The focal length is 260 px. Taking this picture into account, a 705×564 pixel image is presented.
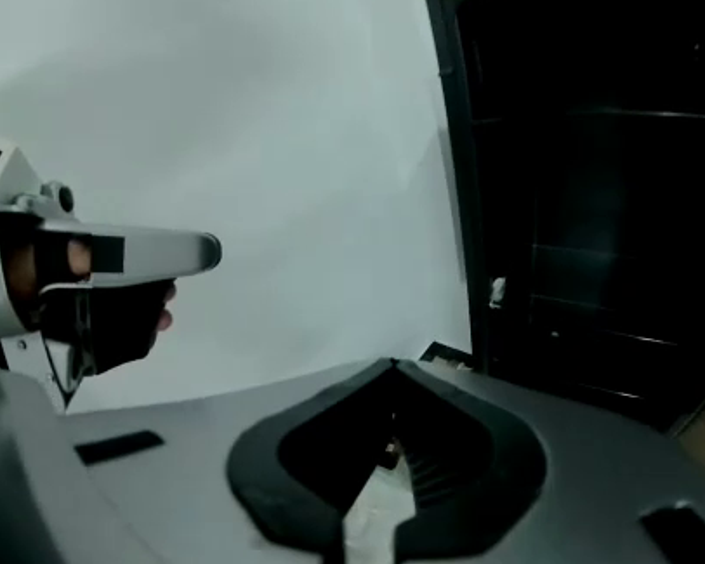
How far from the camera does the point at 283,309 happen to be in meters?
0.583

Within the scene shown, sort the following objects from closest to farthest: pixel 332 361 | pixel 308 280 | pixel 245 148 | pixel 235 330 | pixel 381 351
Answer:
pixel 245 148, pixel 235 330, pixel 308 280, pixel 332 361, pixel 381 351

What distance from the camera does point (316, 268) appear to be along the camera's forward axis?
0.612 metres

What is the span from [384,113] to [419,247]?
415mm

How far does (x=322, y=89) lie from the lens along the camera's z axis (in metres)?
0.495

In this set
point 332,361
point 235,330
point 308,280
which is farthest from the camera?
point 332,361

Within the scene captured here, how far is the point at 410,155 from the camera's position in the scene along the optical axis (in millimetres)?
639

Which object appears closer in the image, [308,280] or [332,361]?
[308,280]

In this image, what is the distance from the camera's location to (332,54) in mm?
479

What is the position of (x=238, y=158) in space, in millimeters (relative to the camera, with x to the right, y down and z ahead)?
(-217, -218, 440)

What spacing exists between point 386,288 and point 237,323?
427mm

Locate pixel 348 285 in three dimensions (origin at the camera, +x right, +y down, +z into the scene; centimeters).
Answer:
(-1.2, 0.9, 68.5)

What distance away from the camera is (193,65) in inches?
13.10

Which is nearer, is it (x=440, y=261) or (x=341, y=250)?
(x=341, y=250)

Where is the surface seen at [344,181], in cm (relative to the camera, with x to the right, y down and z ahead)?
(-2.4, -24.1, 60.3)

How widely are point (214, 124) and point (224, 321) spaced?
14.28 inches

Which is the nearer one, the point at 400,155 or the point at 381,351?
the point at 400,155

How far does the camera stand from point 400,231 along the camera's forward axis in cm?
77.1

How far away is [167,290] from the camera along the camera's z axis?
167 mm

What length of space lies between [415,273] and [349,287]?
0.923 ft

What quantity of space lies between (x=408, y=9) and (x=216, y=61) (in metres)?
0.458

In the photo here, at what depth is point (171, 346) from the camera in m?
0.445

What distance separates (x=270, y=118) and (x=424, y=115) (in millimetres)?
371
